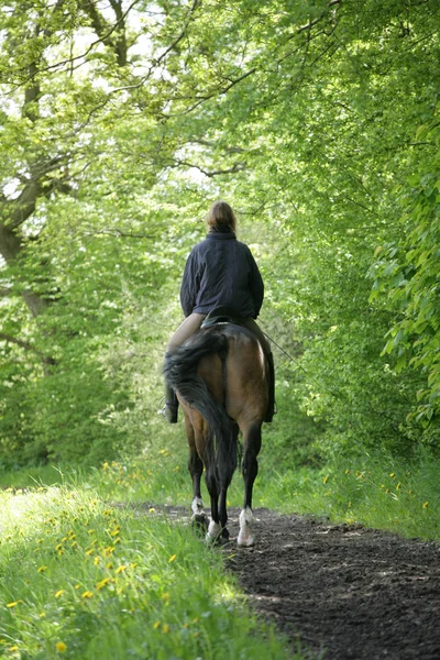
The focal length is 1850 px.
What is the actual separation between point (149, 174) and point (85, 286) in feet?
63.4

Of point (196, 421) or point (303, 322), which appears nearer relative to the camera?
point (196, 421)

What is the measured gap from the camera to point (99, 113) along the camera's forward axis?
24.2 metres

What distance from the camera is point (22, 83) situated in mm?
21656

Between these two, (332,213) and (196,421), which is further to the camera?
(332,213)

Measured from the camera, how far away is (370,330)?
21.4 meters

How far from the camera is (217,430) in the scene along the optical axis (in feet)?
48.6

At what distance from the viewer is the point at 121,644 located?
26.0ft

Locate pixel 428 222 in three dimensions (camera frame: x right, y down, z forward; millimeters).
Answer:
(1545, -795, 13711)

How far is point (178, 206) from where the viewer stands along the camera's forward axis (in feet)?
136

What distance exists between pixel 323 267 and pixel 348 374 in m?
1.53

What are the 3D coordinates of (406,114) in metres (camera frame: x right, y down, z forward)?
(1.87, -2.16, 18.59)

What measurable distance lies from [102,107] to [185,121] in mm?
3406

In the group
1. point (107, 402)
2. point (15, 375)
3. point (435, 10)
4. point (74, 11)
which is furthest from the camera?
point (15, 375)

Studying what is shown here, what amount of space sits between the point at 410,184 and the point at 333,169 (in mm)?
8401

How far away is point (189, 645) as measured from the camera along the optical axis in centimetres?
765

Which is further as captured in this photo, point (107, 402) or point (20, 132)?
point (107, 402)

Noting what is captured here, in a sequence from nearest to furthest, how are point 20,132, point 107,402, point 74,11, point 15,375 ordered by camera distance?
point 74,11 < point 20,132 < point 107,402 < point 15,375

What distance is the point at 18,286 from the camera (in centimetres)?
4837

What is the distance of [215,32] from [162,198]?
70.7 ft

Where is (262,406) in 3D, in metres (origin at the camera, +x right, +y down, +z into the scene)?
(0.35, 0.63, 15.13)

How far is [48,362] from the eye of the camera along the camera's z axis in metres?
49.9

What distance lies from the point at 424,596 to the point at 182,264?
111 ft
